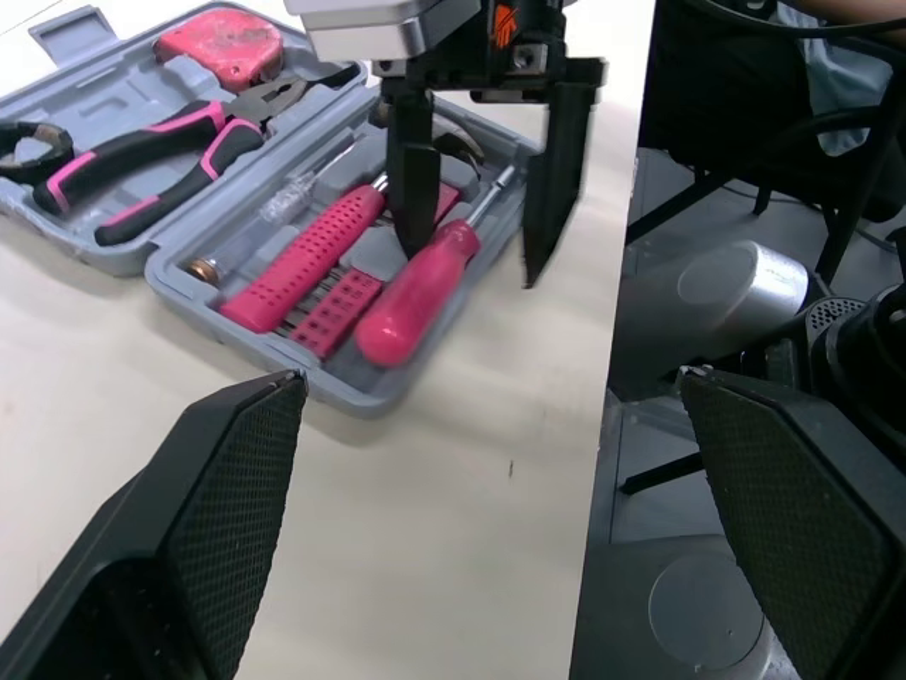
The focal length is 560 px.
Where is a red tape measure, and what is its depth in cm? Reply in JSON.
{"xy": [221, 36], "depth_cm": 32.7}
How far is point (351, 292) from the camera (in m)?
0.237
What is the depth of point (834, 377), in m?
0.273
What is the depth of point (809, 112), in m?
0.825
